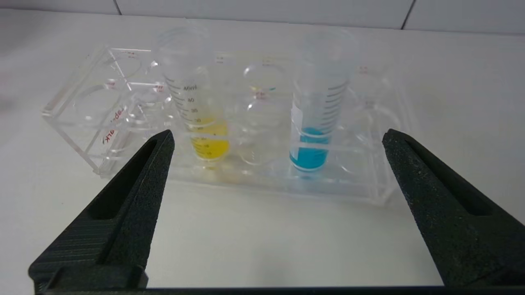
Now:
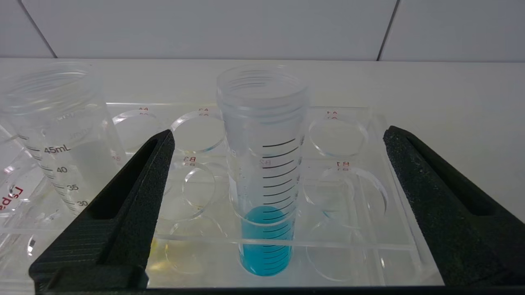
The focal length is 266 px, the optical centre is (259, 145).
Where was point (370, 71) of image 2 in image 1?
[393, 40]
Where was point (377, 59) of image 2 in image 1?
[402, 27]
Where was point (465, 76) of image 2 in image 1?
[478, 47]
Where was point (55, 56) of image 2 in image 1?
[120, 13]
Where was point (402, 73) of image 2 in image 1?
[421, 42]
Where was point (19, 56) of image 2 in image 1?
[91, 13]
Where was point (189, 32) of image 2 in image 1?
out of view
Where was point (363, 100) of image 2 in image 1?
[384, 63]
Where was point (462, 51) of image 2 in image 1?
[479, 25]
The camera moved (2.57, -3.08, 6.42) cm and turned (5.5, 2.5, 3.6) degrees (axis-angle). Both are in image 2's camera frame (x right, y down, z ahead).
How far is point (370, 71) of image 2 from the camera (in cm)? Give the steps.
Same point in image 1: (393, 40)
Lens distortion: small
Without the rotation = (393, 40) rotated by (-5.5, -2.5, -3.6) degrees = (369, 63)
Disparity in y = 63 - 71 = -8 px, too small to triangulate
Estimated depth ≈ 30.5 cm
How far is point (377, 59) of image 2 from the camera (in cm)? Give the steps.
Same point in image 1: (402, 27)
Lens distortion: small
Without the rotation = (402, 27) rotated by (-5.5, -2.5, -3.6) degrees = (376, 51)
Disparity in y = 51 - 59 = -8 px, too small to triangulate
Estimated depth ≈ 32.8 cm
